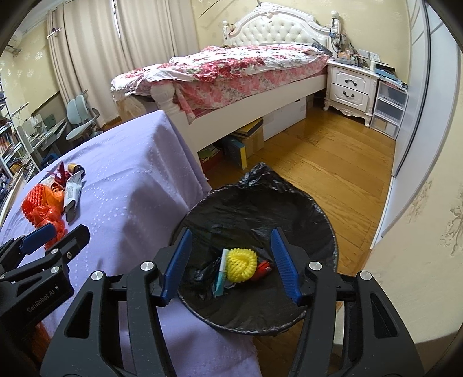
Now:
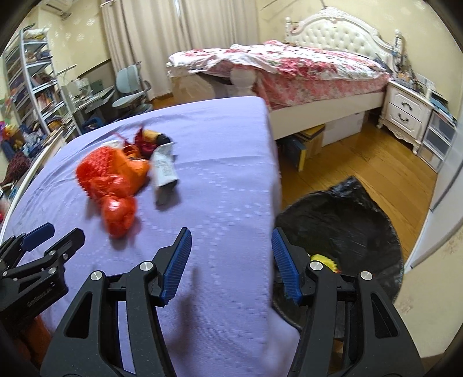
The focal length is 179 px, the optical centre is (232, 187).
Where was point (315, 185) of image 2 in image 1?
hidden
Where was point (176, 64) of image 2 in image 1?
[116, 88]
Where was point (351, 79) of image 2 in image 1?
[282, 68]
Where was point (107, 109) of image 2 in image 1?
[62, 143]
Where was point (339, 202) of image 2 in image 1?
[250, 191]
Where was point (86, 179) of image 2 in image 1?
[29, 211]
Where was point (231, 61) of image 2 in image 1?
[147, 80]
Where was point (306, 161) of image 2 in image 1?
[250, 158]
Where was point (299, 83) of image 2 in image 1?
[222, 84]
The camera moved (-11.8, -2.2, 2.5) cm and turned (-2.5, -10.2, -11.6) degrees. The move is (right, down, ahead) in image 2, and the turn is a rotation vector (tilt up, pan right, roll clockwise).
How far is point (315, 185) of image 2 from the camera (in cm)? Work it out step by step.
In image 1: hidden, so can't triangulate
Depth by eye ≈ 93.2 cm
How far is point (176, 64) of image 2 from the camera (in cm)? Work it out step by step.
In image 1: (116, 88)
Lens distortion: too large to triangulate
Depth by eye ≈ 133.1 cm
